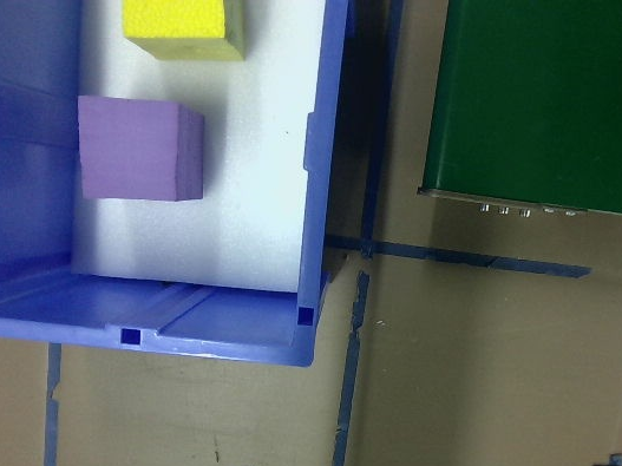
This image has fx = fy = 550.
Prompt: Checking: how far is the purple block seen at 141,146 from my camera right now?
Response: 328 millimetres

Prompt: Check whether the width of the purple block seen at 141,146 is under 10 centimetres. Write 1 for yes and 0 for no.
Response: 1

